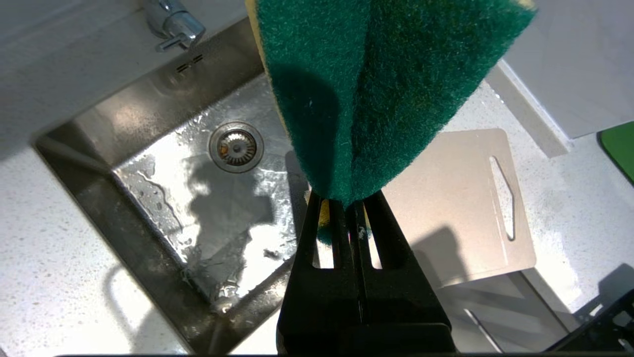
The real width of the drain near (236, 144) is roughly twelve centimetres.
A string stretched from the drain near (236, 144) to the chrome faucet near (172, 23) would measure thirty-three centimetres.
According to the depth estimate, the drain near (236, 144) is seventy-three centimetres from the camera.
